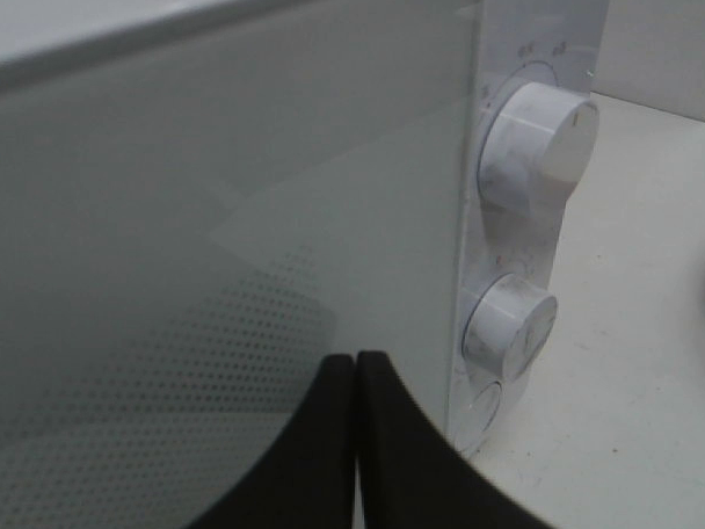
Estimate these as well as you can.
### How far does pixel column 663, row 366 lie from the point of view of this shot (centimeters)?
~36.8 centimeters

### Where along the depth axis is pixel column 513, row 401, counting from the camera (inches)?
~13.2 inches

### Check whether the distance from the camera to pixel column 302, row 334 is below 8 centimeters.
no

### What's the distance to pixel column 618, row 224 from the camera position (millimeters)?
~475 millimeters

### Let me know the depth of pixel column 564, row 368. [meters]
~0.371 meters

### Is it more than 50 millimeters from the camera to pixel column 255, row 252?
yes

